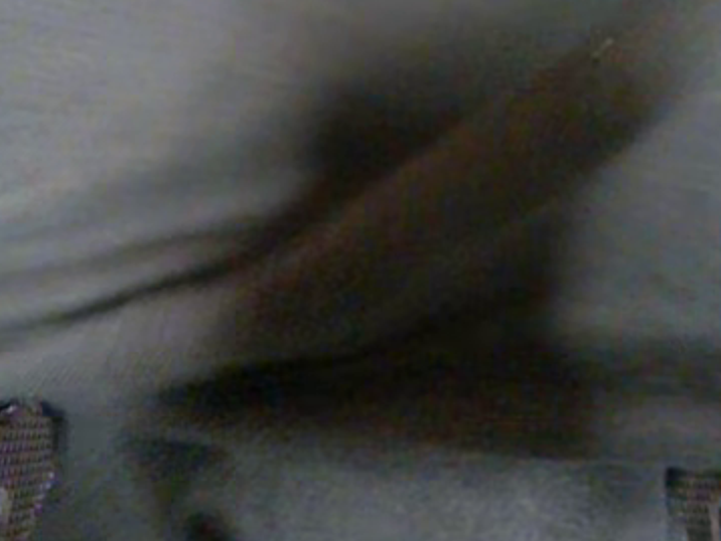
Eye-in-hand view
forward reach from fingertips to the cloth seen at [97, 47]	27 mm.
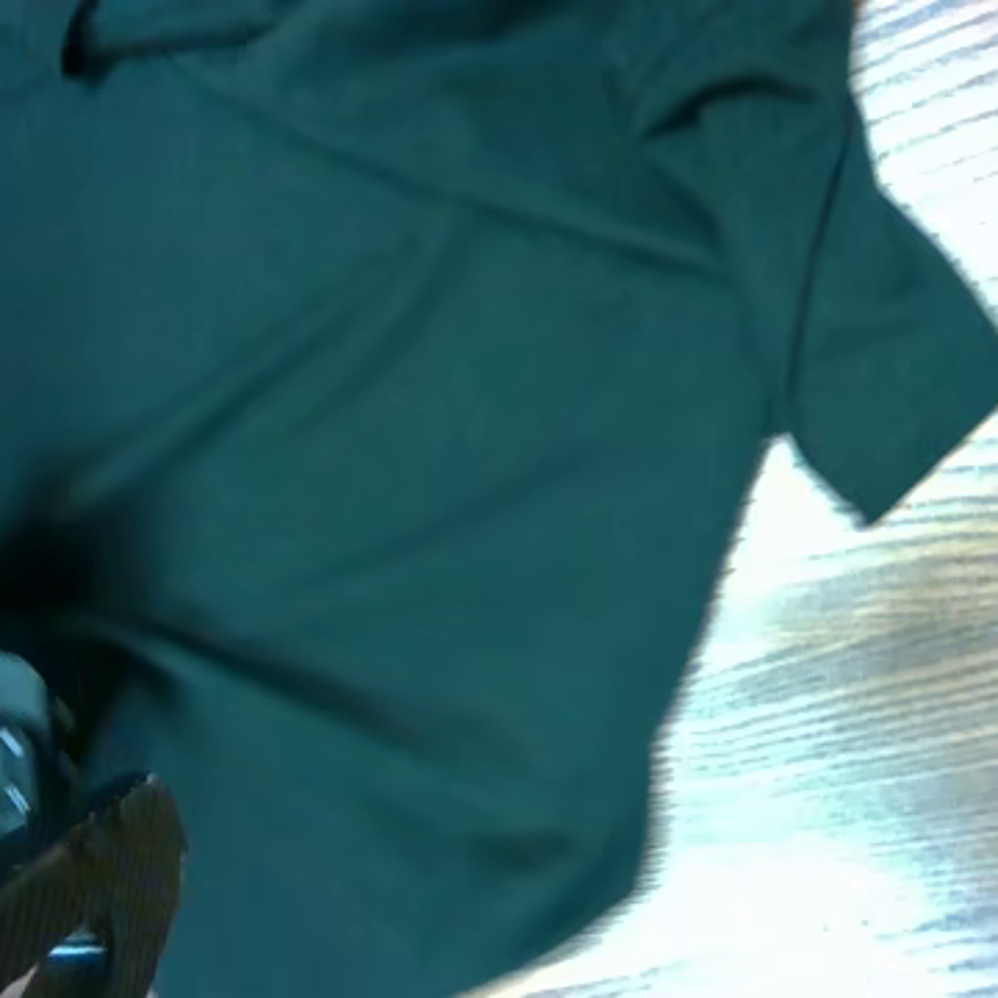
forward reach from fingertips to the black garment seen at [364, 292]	260 mm.
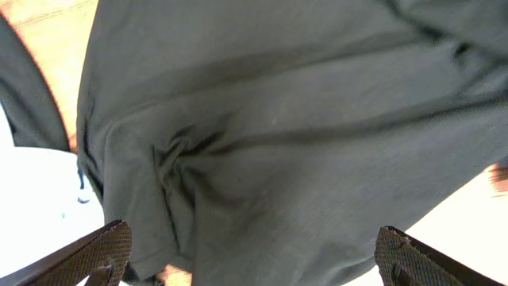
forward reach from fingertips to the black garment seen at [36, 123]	153 mm.
